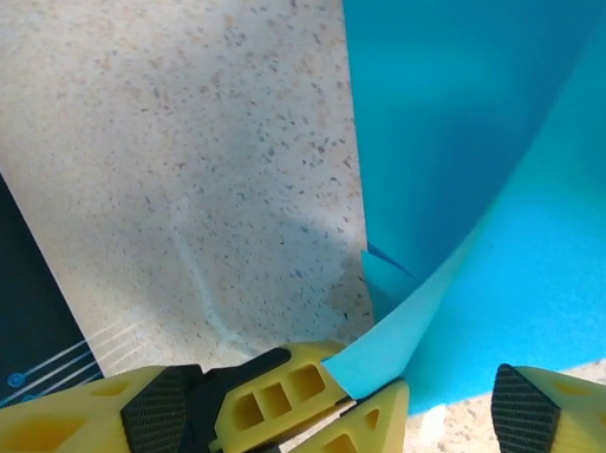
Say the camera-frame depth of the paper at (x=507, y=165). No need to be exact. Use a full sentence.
The range from the camera to the paper at (x=507, y=165) is 12 cm.
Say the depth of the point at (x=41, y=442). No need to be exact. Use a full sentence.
The range from the camera to the point at (x=41, y=442) is 8 cm.
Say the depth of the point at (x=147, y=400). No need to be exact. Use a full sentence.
The range from the camera to the point at (x=147, y=400) is 8 cm.
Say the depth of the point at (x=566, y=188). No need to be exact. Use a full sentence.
The range from the camera to the point at (x=566, y=188) is 11 cm.
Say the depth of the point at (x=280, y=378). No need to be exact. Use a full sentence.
The range from the camera to the point at (x=280, y=378) is 16 cm.
